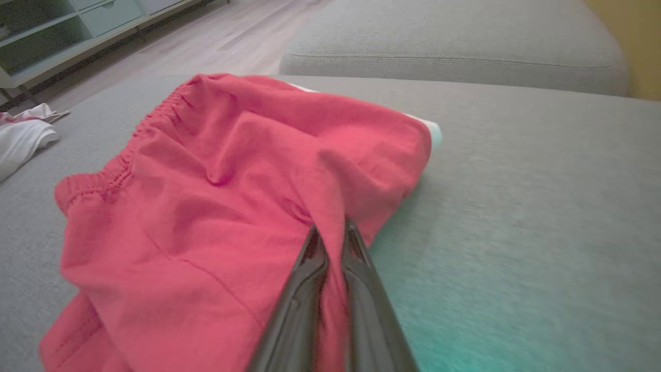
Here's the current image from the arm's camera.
The picture puts pixel x=497, y=246 at a depth of 4 inches.
The segment joining pixel x=63, y=290 and pixel x=404, y=118 has a length of 8 inches.
Seen from the camera, pixel x=416, y=210 lies at a depth of 5 inches.
Between pixel x=63, y=290 and pixel x=223, y=63, the one that lies farther from the camera is pixel x=223, y=63.
The camera sees pixel x=468, y=182 at a depth of 5 inches.
